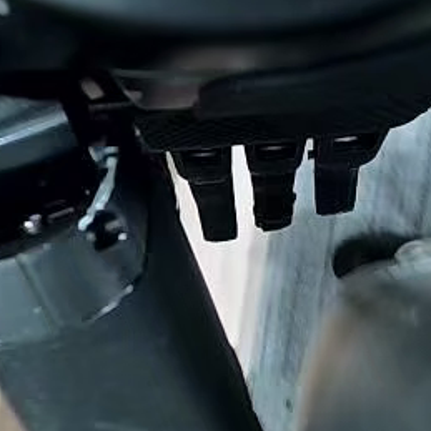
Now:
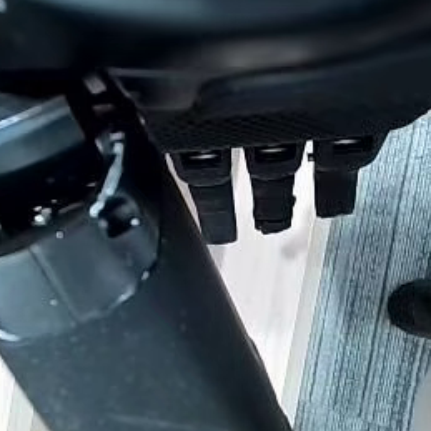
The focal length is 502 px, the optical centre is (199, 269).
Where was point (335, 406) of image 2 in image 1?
[285, 375]
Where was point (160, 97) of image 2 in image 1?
on the gripper
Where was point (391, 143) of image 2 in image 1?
hidden
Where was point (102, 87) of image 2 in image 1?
on the gripper
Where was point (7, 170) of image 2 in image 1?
on the gripper
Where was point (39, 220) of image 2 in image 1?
on the gripper
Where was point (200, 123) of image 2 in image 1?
on the gripper
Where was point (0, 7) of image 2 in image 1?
on the gripper
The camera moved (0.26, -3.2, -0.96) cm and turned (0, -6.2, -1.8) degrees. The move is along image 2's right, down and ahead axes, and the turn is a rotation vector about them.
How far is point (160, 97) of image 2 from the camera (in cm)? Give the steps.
In image 1: it moves with the camera, so can't triangulate
Estimated depth ≈ 6.3 cm
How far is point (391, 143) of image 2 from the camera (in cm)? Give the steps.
In image 1: hidden, so can't triangulate
Estimated depth ≈ 60.5 cm
